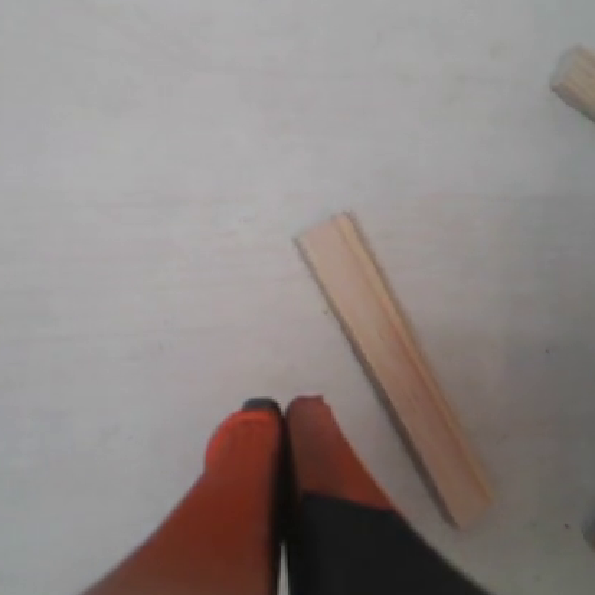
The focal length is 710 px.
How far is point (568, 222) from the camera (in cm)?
26.3
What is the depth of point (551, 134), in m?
0.264
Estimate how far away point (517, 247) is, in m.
0.254
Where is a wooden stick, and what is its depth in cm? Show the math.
Location: (333, 248)
Opposite edges: (321, 225), (476, 518)
Span in pixels = √((476 − 321)² + (518 − 225)²) = 331 px
Physical span ≈ 10.8 cm
Distance from the camera = focal length × physical span ÷ span in pixels = 710 × 10.8 ÷ 331 = 23.2 cm
